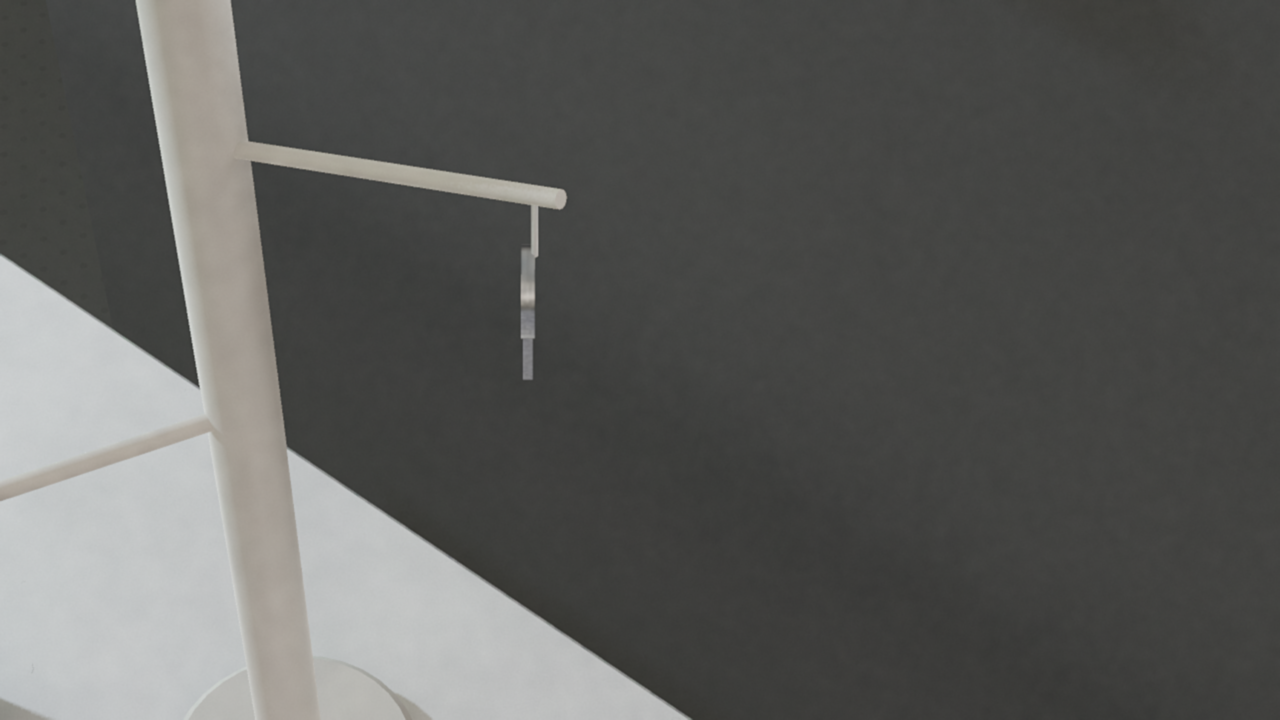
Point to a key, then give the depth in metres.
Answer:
(527, 308), 0.725 metres

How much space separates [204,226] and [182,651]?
38.1cm

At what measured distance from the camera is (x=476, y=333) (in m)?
1.262

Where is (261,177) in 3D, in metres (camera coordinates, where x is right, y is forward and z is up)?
(-0.188, 1.296, 0.091)

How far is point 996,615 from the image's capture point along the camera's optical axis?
1.135 m

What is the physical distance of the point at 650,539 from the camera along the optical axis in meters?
1.287

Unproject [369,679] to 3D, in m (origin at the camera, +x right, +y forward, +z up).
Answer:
(-0.114, 1.100, -0.135)

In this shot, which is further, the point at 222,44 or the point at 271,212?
the point at 271,212

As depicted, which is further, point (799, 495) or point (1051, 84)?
point (799, 495)

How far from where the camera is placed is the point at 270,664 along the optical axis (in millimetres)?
989

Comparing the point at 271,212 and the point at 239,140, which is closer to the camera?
the point at 239,140

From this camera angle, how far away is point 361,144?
121.4cm

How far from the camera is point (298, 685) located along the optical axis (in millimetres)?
1007

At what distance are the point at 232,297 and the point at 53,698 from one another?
0.356 metres

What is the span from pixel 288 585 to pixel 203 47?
0.282m

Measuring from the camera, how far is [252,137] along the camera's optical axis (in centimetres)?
127.5

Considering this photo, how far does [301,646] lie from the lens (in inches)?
38.95

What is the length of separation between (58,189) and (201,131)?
170.7 centimetres
